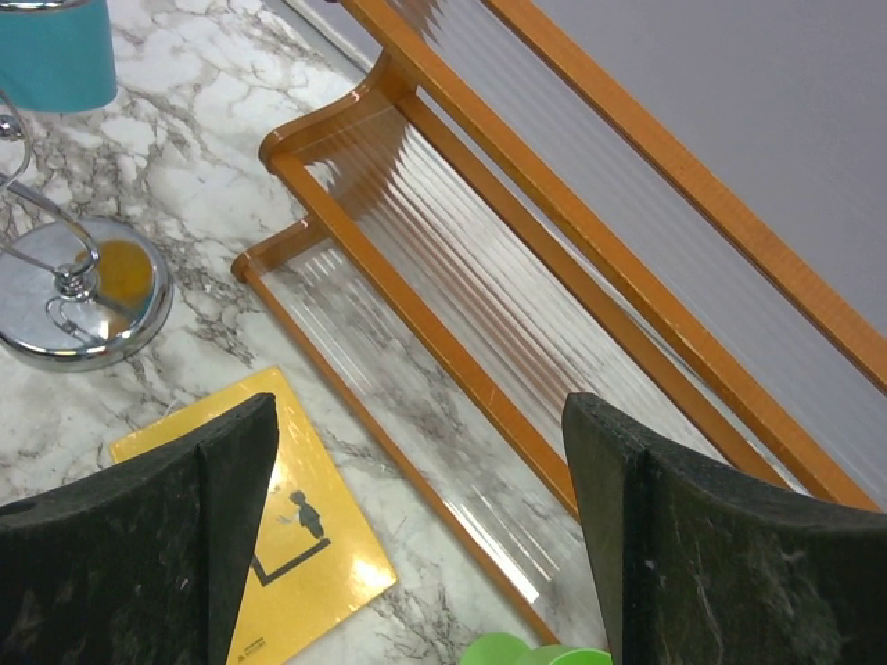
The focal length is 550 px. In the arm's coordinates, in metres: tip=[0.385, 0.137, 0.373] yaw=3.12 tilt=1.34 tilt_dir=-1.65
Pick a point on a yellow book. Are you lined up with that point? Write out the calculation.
Yellow book: pixel (322, 567)
Going straight down, the gripper lands at: (334, 533)
Gap right in the image ≈ -0.008 m
Gap up in the image ≈ -0.026 m
Image right, in the arm's axes = (cos(yaw), sin(yaw)) = (cos(3.12), sin(3.12)) = (-1.000, 0.022)
Image up, in the arm's axes = (-sin(yaw), cos(yaw)) = (-0.022, -1.000)
Move = gap right * image right + gap up * image up = -0.008 * (-1.000, 0.022) + (-0.026) * (-0.022, -1.000) = (0.009, 0.026) m
Goal = tip + move = (0.385, 0.137) + (0.009, 0.026) = (0.394, 0.163) m
Distance to move = sqrt(0.009^2 + 0.026^2) = 0.028 m
Lined up (within 0.02 m)? 0.028 >= 0.02, so no
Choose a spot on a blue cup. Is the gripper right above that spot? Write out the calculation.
Blue cup: pixel (57, 51)
Going straight down, the gripper lands at: (334, 533)
Gap right in the image ≈ -0.188 m
Gap up in the image ≈ 0.229 m
Image right, in the arm's axes = (cos(yaw), sin(yaw)) = (cos(3.12), sin(3.12)) = (-1.000, 0.022)
Image up, in the arm's axes = (-sin(yaw), cos(yaw)) = (-0.022, -1.000)
Move = gap right * image right + gap up * image up = -0.188 * (-1.000, 0.022) + 0.229 * (-0.022, -1.000) = (0.183, -0.233) m
Goal = tip + move = (0.385, 0.137) + (0.183, -0.233) = (0.568, -0.096) m
Distance to move = sqrt(0.183^2 + (-0.233)^2) = 0.296 m
Lined up (within 0.02 m)? 0.296 >= 0.02, so no
